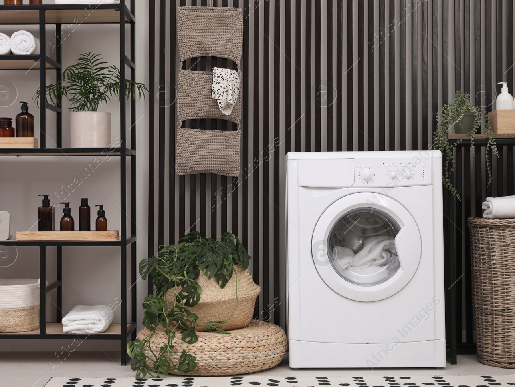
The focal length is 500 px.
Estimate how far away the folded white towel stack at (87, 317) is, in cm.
232.6
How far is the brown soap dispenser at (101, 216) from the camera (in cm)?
243.9
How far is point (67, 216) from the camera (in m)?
2.40
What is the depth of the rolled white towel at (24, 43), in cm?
235.9
